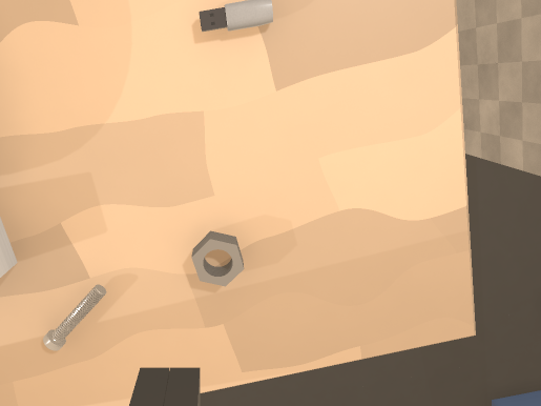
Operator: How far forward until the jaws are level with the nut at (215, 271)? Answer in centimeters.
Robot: 14.1 centimeters
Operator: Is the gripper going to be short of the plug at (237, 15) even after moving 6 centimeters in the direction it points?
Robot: Yes
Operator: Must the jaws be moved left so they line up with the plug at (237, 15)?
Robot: No
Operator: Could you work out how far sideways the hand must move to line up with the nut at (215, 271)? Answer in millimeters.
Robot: Right 10 millimeters
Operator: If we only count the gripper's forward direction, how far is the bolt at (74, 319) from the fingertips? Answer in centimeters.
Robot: 14.2 centimeters
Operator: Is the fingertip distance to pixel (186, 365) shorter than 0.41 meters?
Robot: Yes
